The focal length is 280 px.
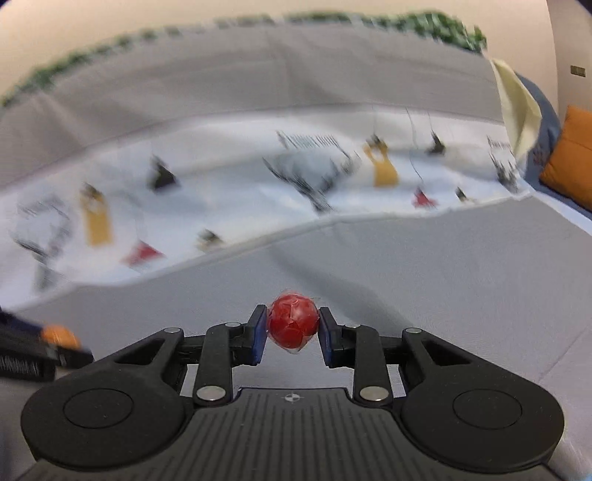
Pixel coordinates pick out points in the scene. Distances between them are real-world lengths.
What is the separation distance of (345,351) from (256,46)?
0.572 m

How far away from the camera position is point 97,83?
386 millimetres

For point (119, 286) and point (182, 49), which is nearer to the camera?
point (119, 286)

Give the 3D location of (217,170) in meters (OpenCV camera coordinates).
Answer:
(-0.142, -0.144, 0.485)

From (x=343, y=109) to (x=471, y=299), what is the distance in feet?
1.391

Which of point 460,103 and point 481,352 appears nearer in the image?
point 481,352

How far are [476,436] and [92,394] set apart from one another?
85mm

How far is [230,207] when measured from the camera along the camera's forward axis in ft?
1.685

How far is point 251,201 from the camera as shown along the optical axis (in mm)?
520

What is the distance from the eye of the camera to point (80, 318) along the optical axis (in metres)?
0.318

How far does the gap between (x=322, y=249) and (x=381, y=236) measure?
0.350 feet

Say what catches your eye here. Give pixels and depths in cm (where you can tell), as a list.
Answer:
- small red fruit (292, 326): 12.5 cm
- orange fruit (59, 335)

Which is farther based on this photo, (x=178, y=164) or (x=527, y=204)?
(x=527, y=204)

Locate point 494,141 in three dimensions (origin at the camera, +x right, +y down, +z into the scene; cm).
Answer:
(57.3, -30.6, 59.4)

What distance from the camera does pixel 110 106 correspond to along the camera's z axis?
0.403 m

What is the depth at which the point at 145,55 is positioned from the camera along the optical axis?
407 mm

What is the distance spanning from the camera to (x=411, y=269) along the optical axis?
366 millimetres

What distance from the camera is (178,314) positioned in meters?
0.330
